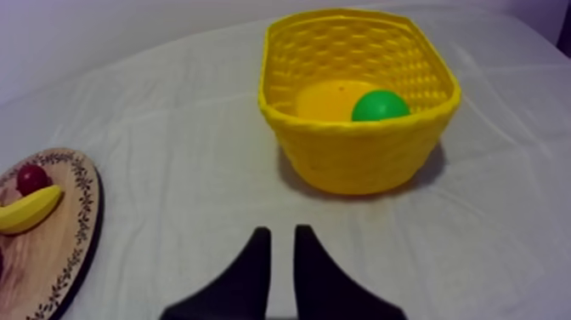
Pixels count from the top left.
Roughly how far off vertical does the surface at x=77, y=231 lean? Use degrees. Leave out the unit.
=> 80
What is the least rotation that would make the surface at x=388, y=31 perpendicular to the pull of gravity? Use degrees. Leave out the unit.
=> 85
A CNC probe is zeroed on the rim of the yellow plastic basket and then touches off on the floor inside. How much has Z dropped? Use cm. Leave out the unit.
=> 10.0
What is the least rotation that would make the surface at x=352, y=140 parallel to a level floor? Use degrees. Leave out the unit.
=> 85
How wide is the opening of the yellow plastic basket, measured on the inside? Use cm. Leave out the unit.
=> 21.5
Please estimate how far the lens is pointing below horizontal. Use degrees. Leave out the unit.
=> 48
